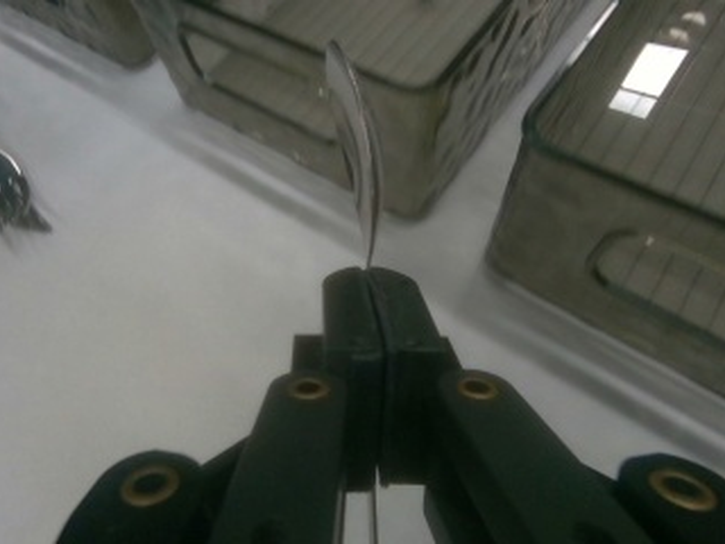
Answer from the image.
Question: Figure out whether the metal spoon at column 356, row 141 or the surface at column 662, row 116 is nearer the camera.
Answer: The metal spoon at column 356, row 141.

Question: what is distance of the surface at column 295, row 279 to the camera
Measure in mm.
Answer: Around 209 millimeters.

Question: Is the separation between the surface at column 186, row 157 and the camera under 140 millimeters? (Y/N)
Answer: N.

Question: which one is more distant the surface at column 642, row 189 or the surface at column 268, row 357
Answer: The surface at column 268, row 357.

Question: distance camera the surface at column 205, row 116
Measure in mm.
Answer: Around 254 millimeters.

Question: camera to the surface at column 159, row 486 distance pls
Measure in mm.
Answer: Around 55 millimeters.

